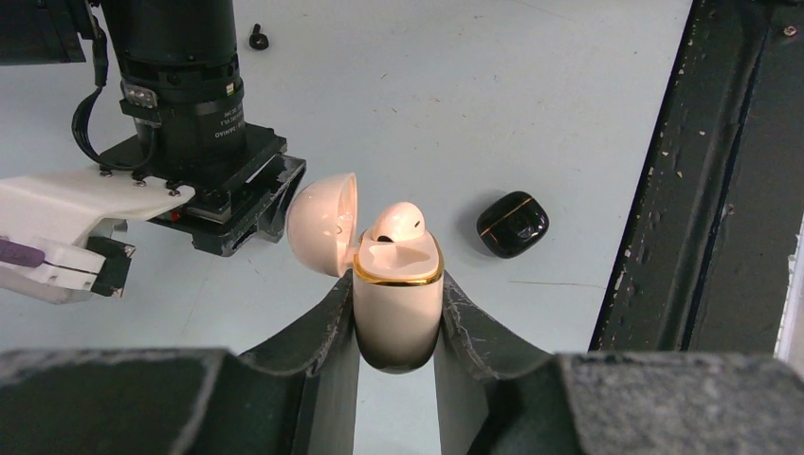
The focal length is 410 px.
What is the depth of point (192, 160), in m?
0.219
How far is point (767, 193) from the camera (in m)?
0.326
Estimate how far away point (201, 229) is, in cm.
21.7
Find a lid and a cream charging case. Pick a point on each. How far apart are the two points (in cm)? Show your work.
Lid: pixel (320, 223), depth ≈ 9.0 cm
Cream charging case: pixel (398, 327), depth ≈ 9.4 cm
Gap across the image ≈ 2.9 cm
Depth gap = 9.4 - 9.0 = 0.4 cm
Distance = √(gap across the image² + depth gap²) = √(2.9² + 0.4²) = 2.9 cm
